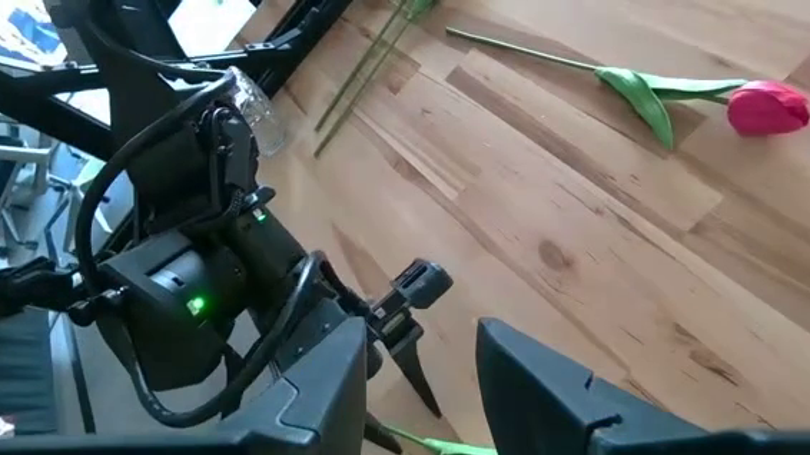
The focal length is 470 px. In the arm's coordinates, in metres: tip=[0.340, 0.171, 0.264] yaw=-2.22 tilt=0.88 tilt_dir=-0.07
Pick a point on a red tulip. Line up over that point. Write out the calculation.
Red tulip: at (767, 108)
Where the gripper would land: (615, 395)
Error right in the picture ≈ 0.122 m
Error up in the picture ≈ 0.180 m
Picture right, in the arm's axes = (cos(yaw), sin(yaw)) = (cos(-2.22), sin(-2.22)) = (-0.605, -0.797)
Picture up, in the arm's axes = (-sin(yaw), cos(yaw)) = (0.797, -0.605)
Move = error right × picture right + error up × picture up = 0.122 × (-0.605, -0.797) + 0.180 × (0.797, -0.605) = (0.070, -0.206) m
Target = tip + move = (0.340, 0.171) + (0.070, -0.206) = (0.410, -0.035) m
Distance to move = √(0.070² + (-0.206)²) = 0.218 m
Already lined up (within 0.02 m)? 0.218 ≥ 0.02, so no
